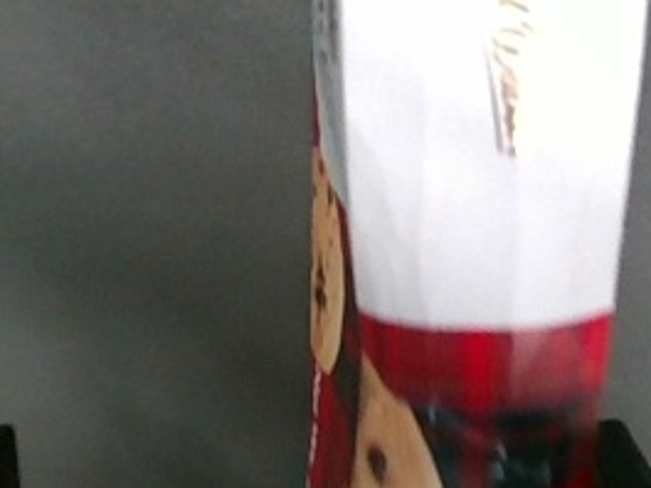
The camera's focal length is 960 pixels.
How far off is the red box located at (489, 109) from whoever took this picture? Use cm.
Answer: approximately 11.6 cm
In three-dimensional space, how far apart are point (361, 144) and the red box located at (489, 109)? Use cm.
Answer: approximately 1.6 cm
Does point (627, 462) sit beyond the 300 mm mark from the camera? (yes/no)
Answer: no
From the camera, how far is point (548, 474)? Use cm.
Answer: approximately 13.2 cm
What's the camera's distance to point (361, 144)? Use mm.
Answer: approximately 118 mm
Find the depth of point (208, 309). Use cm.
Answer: approximately 21.8 cm
